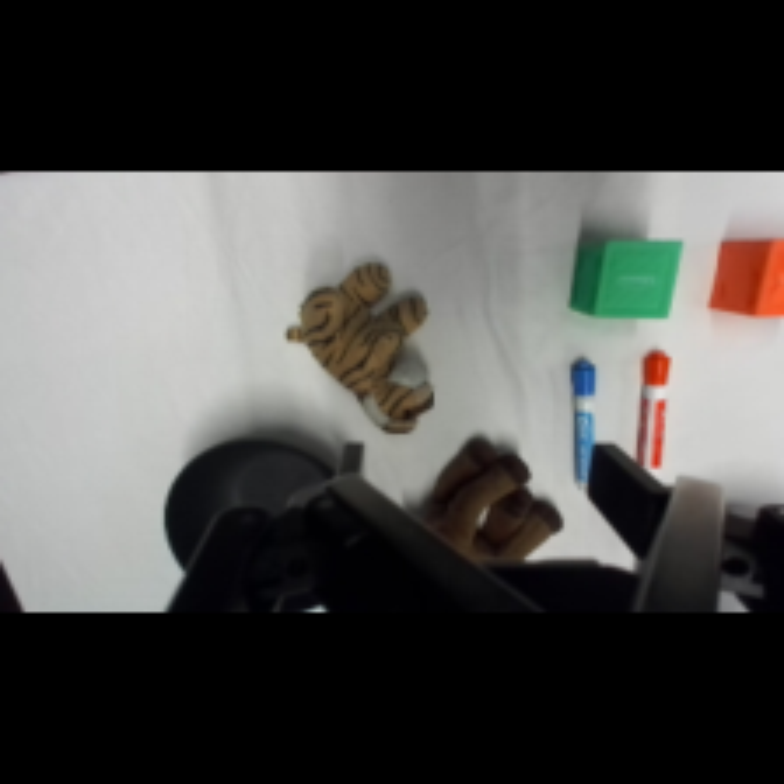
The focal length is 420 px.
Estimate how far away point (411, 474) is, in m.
0.424
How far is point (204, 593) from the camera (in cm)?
7.9
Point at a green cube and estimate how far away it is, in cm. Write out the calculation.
Location: (624, 274)
Endpoints: (622, 315), (628, 238)
Span in the image = sqrt((628 - 622)^2 + (315 - 238)^2) = 77 px
Actual span: about 5.6 cm
Distance from the camera = focal length * actual span / span in the image = 420 * 5.6 / 77 = 30.5 cm
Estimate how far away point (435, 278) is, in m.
0.373
